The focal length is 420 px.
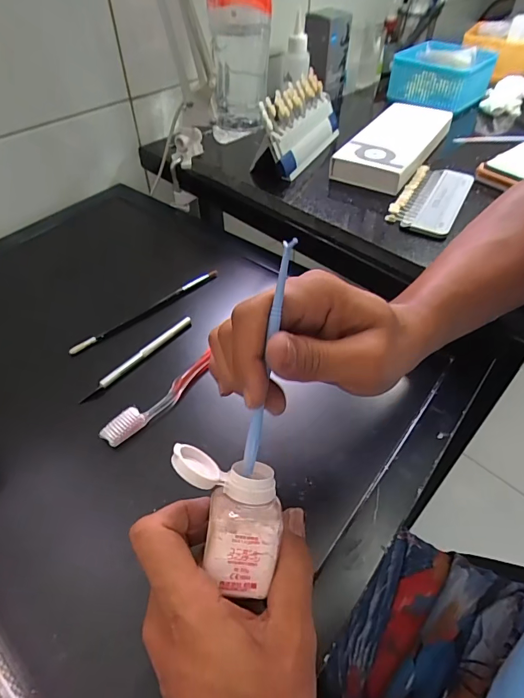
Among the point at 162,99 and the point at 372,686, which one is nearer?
the point at 372,686

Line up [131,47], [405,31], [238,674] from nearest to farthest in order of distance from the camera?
1. [238,674]
2. [131,47]
3. [405,31]

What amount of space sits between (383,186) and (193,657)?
0.49m

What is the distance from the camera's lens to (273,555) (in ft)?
0.77

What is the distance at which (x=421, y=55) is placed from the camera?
0.67 m

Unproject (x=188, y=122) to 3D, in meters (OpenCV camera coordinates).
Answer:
(-0.097, -0.299, 0.552)

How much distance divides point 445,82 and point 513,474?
1.11 meters

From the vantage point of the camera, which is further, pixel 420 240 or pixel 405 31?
pixel 405 31

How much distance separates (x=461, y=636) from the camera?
36.3 cm

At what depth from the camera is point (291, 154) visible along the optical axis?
20.33 inches

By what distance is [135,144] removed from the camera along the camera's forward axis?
2.109 ft

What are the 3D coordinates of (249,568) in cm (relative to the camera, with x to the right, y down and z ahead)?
(-0.7, 12.1, 23.1)

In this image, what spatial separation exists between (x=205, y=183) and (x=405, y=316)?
0.40m

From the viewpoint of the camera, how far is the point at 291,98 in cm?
51.6

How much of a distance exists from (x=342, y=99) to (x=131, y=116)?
0.38 m

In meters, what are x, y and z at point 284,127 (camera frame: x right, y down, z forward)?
(0.027, -0.271, 0.512)

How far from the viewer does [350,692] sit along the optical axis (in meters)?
0.40

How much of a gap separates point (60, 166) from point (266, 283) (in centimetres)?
37.7

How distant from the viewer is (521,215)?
1.114 ft

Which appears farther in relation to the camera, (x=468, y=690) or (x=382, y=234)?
(x=382, y=234)

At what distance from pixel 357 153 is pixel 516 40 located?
0.46 m

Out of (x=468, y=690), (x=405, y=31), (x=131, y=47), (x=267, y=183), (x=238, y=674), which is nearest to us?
(x=238, y=674)

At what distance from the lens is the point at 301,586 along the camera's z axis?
0.23 metres
